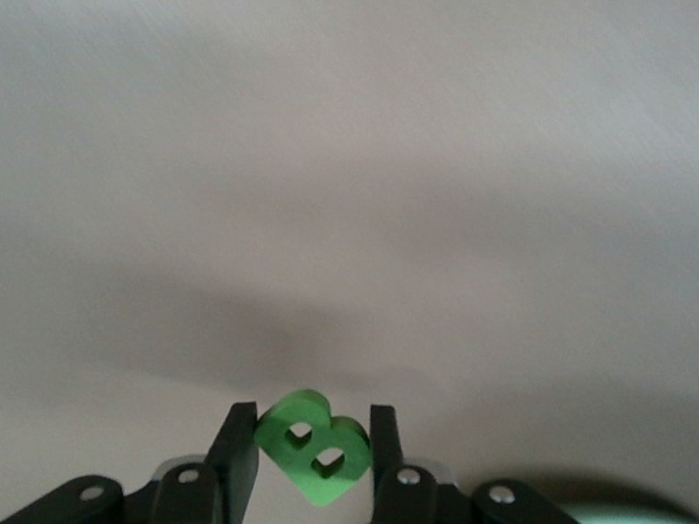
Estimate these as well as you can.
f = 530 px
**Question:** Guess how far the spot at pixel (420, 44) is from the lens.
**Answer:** around 16.7 cm

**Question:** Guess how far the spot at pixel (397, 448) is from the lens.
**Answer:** around 13.5 cm

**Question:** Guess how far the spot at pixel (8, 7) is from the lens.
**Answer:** around 16.8 cm

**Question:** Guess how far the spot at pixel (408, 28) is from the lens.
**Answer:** around 16.5 cm

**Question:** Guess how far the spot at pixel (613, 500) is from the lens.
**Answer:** around 21.3 cm

